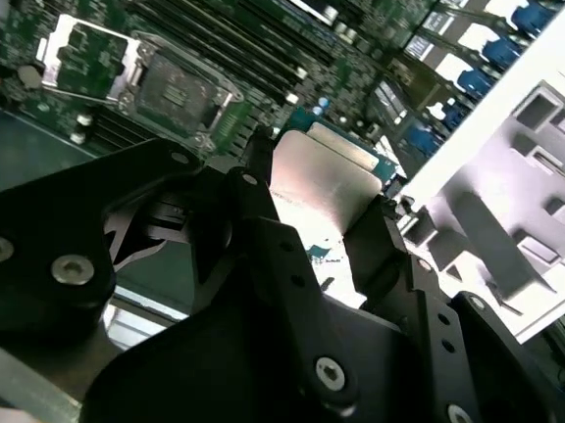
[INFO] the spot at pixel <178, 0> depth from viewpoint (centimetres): 30.3
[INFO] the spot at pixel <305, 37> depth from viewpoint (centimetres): 31.5
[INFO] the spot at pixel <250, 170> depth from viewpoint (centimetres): 11.4
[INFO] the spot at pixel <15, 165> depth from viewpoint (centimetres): 35.3
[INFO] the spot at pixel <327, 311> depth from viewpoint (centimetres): 7.4
